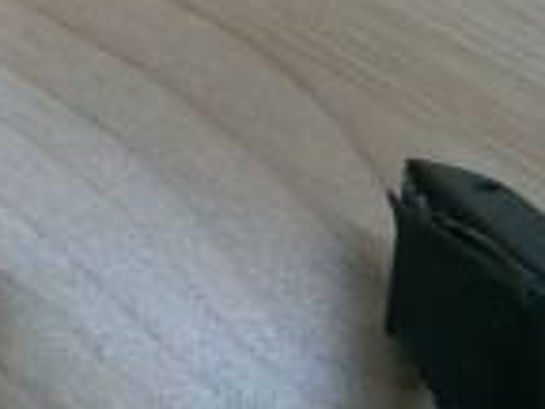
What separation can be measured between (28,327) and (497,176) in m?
0.070

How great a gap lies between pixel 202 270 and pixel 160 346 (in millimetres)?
12

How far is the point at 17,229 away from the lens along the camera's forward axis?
0.111 metres

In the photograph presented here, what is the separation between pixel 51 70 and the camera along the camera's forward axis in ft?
0.399

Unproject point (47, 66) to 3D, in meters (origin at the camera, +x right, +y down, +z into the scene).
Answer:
(-0.034, -0.021, 0.122)

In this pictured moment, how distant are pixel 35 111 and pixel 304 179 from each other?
0.041m

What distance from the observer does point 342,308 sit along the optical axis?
114 mm

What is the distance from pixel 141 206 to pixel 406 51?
0.159ft

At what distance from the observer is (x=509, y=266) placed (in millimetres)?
77

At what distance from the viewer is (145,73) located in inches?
4.87

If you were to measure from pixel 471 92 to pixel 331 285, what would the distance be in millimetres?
39

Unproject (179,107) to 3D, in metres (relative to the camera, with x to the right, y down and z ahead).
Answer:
(-0.014, -0.014, 0.122)

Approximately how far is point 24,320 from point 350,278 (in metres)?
0.044

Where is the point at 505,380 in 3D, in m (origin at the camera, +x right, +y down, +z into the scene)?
(0.019, 0.015, 0.077)

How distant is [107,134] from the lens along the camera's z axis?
119 millimetres

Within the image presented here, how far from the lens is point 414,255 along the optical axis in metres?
0.090

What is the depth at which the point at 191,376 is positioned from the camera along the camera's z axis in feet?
0.351

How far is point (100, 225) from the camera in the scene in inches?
4.45
